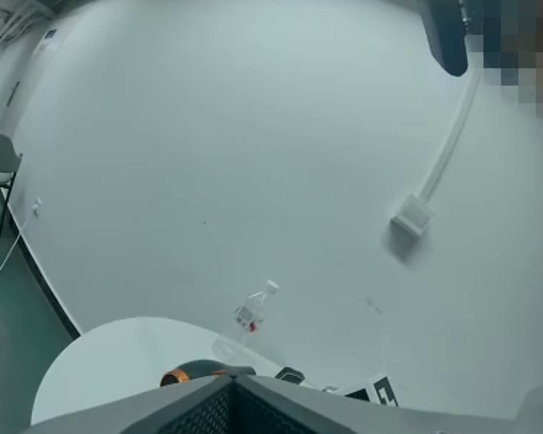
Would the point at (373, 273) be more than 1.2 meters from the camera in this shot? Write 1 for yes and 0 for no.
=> 0
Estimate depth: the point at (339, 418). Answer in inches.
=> That's 2.1 inches.
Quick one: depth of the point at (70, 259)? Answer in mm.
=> It's roughly 879 millimeters from the lens.
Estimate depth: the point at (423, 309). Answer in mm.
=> 550 millimeters, roughly.
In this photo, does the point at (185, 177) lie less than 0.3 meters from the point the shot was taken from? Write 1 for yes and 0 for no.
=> 0
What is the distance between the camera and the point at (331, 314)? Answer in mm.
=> Around 598 millimeters.
